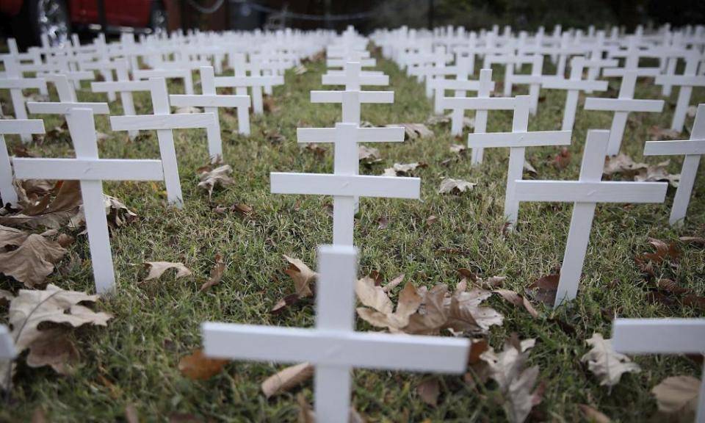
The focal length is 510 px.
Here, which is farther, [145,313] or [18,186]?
[18,186]

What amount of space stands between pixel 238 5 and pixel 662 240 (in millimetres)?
21954

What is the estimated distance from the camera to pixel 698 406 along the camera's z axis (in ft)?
4.51

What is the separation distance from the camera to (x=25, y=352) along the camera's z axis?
1685 mm

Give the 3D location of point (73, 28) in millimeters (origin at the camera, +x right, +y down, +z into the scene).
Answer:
(-5367, -3528, 9797)

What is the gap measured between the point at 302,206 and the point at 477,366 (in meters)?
1.44

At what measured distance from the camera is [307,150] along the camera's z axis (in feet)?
12.4

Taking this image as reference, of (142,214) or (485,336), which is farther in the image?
(142,214)

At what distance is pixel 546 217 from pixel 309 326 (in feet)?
5.22

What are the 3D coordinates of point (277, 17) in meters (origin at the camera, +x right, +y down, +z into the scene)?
(-3.39, -8.75, 22.92)

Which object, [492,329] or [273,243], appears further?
[273,243]

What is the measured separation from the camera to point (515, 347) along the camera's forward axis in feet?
5.78

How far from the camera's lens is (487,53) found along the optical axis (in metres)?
7.72

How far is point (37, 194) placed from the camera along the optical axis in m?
2.86

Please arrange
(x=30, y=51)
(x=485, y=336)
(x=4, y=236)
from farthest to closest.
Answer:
1. (x=30, y=51)
2. (x=4, y=236)
3. (x=485, y=336)

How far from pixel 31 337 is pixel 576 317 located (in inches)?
76.6

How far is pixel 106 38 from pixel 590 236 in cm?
1089

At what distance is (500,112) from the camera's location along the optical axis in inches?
212

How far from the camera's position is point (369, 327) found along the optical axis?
1899 millimetres

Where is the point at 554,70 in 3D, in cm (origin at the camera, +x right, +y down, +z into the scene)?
(380, -264, 956)

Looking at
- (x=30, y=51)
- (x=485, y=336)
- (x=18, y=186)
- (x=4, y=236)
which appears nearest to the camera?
(x=485, y=336)

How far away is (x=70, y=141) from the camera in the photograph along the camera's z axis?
159 inches

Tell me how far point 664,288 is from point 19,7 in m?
9.56
